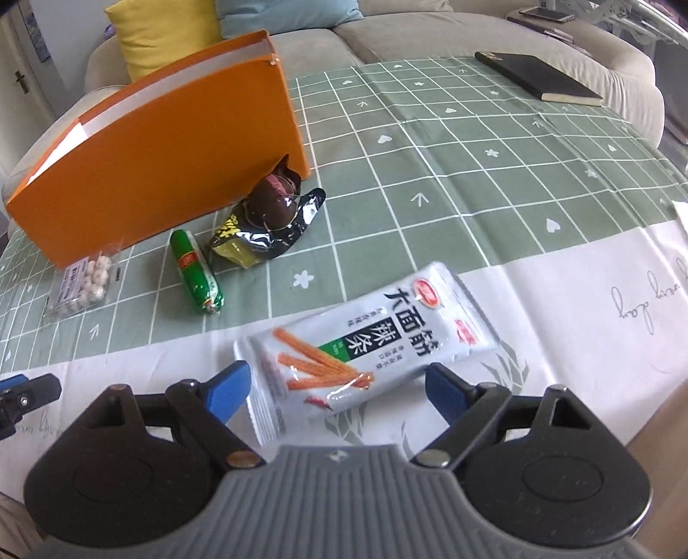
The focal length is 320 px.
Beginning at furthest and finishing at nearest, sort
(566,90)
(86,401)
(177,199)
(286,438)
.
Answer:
(566,90) → (177,199) → (86,401) → (286,438)

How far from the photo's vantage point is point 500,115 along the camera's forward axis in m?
0.299

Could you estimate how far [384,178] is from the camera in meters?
0.254

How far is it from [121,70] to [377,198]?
4.144 ft

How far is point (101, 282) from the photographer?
0.233 meters

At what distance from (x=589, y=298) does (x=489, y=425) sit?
162mm

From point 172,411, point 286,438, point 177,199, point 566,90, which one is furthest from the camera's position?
point 566,90

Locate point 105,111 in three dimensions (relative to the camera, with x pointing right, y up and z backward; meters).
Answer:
(-0.322, 0.246, -0.303)

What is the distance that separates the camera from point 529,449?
53mm

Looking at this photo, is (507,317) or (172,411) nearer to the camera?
(172,411)

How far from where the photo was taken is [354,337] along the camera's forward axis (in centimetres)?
16.8

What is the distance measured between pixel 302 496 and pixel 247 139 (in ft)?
0.785

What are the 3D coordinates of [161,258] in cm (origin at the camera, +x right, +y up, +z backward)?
(-15.2, 2.7, -24.5)

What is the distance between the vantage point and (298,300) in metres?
0.200

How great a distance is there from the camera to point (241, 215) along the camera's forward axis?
0.219 metres

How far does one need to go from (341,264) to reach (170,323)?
128 mm

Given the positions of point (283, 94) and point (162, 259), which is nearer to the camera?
point (283, 94)

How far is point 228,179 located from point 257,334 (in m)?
0.139

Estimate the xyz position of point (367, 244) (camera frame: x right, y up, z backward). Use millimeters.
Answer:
(19, 32, -217)

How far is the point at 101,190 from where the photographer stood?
0.208 meters

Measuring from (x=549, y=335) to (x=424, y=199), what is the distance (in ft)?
0.444

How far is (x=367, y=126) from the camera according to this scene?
30.8cm
